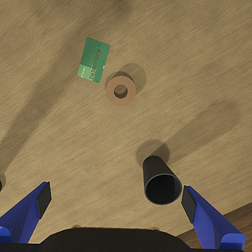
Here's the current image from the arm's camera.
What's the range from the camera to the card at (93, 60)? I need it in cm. 36.9 centimetres.
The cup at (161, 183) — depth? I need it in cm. 42.4 centimetres.
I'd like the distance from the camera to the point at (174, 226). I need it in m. 0.529 metres.
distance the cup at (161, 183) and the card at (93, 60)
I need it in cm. 34.2 centimetres.
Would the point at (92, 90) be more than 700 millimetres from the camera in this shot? Nope.
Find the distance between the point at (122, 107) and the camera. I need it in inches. 16.0 inches.
